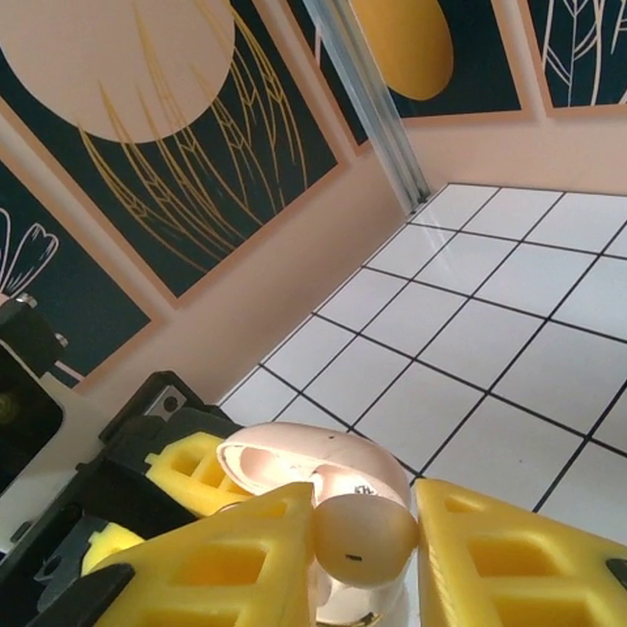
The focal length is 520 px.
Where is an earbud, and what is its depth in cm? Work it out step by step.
Pixel: (363, 532)
Edges: (365, 495), (365, 588)
Apparent size = 588 - 495 = 93 px
Real size ~ 1.5 cm
Depth = focal length * real size / apparent size = 520 * 1.5 / 93 = 8.4 cm
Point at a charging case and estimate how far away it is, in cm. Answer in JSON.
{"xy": [271, 456], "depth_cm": 12.8}
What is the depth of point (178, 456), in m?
0.159
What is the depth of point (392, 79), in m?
0.729
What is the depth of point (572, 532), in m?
0.069
